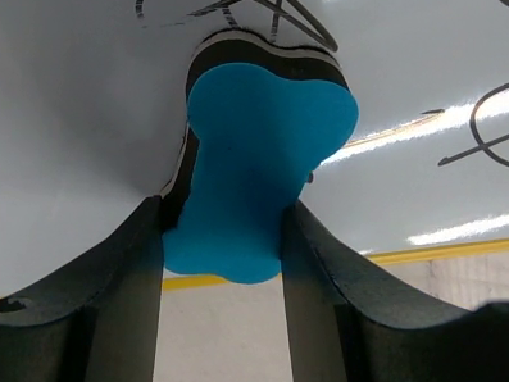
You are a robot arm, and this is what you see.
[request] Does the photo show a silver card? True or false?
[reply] false
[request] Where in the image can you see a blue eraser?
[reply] <266, 133>
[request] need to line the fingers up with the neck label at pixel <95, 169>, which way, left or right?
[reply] not in the image
